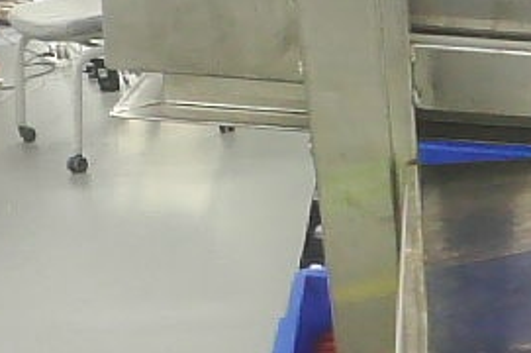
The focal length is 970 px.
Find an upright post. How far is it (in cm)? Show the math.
Location: (351, 104)
Opposite edges: (310, 122), (412, 114)
Span in the image = sqrt((412 - 310)^2 + (122 - 114)^2) = 102 px
Real span: about 6.1 cm
Depth = focal length * real span / span in the image = 970 * 6.1 / 102 = 58.0 cm
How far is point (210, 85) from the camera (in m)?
0.633
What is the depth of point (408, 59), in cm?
56.7
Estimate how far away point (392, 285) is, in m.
0.631
